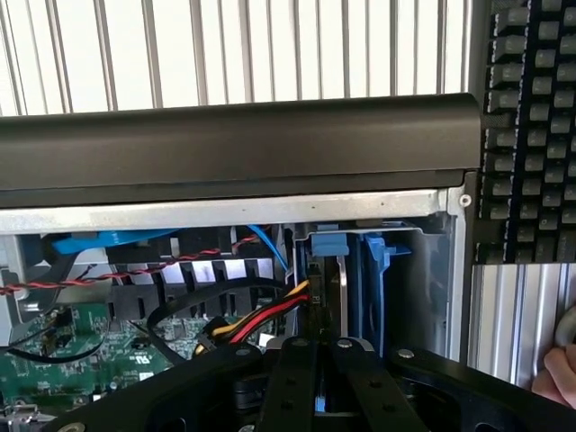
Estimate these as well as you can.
Could you estimate how far the disk seen at (343,295) is from the camera?
(a) 172 mm
(b) 86 mm
Answer: (a)
Could you estimate how far the spot at (305,70) is from the camera?
(a) 526 mm
(b) 305 mm
(c) 909 mm
Answer: (b)
Could you estimate how far the spot at (92,189) is from the camera?
(a) 144 mm
(b) 206 mm
Answer: (a)
Could you estimate how far the spot at (40,409) is from the camera?
(a) 589 mm
(b) 335 mm
(c) 190 mm
(d) 108 mm
Answer: (b)
Could you estimate how far the spot at (231,106) is from the camera?
(a) 144 mm
(b) 308 mm
(c) 1395 mm
(d) 655 mm
Answer: (a)
